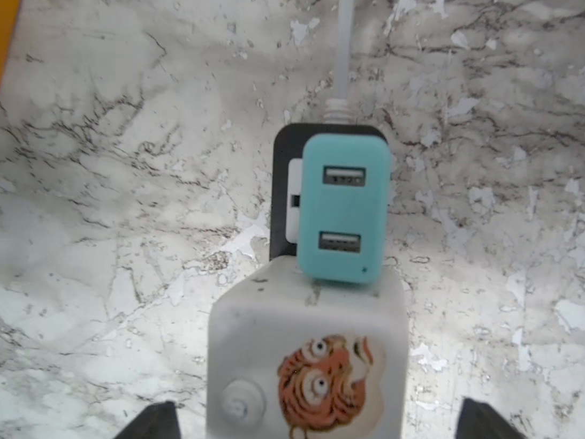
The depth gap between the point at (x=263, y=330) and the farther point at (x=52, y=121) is 11.6 centimetres.
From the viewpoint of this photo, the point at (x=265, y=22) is 18.2 centimetres away.
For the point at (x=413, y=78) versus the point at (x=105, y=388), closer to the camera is the point at (x=413, y=78).
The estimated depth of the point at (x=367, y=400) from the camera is 9.2 centimetres.
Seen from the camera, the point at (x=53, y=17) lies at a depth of 20.7 centimetres.
